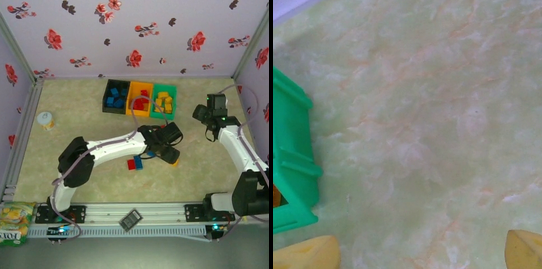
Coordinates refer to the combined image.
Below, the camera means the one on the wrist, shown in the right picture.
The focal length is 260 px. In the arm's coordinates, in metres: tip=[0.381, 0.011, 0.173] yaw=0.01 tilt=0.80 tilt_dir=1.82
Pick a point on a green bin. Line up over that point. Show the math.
Green bin: at (290, 157)
Going straight down, the gripper lands at: (461, 237)
Gap right in the image: about -0.146 m
Gap up in the image: about 0.072 m
Image right, in the arm's axes = (cos(yaw), sin(yaw)) = (cos(0.01), sin(0.01)) = (1.000, 0.010)
Image up, in the arm's axes = (-sin(yaw), cos(yaw)) = (-0.010, 1.000)
Move = gap right * image right + gap up * image up = -0.146 * (1.000, 0.010) + 0.072 * (-0.010, 1.000) = (-0.147, 0.071) m
New position = tip + move = (0.381, 0.011) + (-0.147, 0.071) = (0.234, 0.082) m
Distance to move = sqrt((-0.147)^2 + 0.071^2) = 0.163 m
Lined up to begin with (within 0.02 m)? 0.163 >= 0.02, so no
